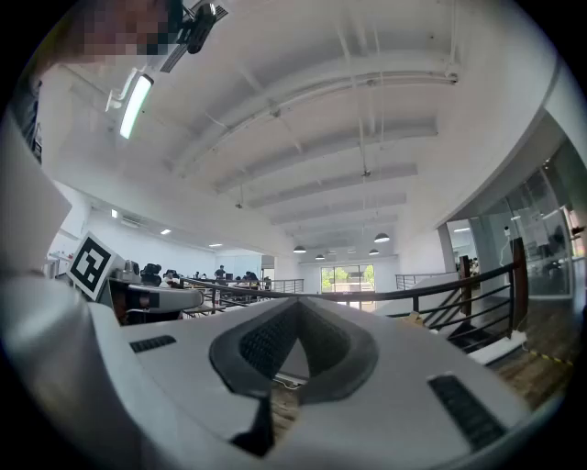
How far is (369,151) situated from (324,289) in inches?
233.40

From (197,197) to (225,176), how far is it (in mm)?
960

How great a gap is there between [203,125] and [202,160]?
83.9cm

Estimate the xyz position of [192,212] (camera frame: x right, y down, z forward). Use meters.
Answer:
(-2.796, -0.501, 3.043)

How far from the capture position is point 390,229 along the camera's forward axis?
5.92 m

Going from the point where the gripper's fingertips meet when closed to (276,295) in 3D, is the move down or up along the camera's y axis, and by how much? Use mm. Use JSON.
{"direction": "down", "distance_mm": 721}

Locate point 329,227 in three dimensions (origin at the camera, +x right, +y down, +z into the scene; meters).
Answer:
(1.390, -0.208, 6.216)

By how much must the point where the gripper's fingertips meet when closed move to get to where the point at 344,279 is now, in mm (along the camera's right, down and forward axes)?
(2154, 2231, 6101)

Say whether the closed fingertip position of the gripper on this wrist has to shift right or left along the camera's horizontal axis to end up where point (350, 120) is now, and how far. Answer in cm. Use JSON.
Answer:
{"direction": "right", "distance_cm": 91.7}

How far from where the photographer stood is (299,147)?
2535mm

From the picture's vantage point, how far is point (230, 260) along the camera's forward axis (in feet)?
20.23

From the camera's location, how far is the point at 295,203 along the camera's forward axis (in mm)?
4892

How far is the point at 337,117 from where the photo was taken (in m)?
1.93

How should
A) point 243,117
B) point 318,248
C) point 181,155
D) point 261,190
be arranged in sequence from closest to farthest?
point 243,117, point 181,155, point 261,190, point 318,248

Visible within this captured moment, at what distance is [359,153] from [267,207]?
3.65 metres

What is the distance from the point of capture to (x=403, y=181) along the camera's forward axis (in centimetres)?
345.5

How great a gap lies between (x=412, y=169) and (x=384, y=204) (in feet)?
5.34

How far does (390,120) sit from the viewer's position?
1.81 m

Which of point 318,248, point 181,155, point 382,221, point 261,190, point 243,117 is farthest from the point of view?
point 318,248

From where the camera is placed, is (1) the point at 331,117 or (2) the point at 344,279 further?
(2) the point at 344,279

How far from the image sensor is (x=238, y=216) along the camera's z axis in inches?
179.46

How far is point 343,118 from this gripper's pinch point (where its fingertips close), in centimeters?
285.2

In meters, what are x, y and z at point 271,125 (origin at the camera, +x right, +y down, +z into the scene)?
(-0.494, -1.853, 2.023)

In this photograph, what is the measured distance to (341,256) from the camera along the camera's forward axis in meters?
6.42

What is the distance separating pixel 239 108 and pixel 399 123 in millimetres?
2774

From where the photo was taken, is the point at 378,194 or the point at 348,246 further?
the point at 348,246

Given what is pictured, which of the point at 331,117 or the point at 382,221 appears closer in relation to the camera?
the point at 331,117
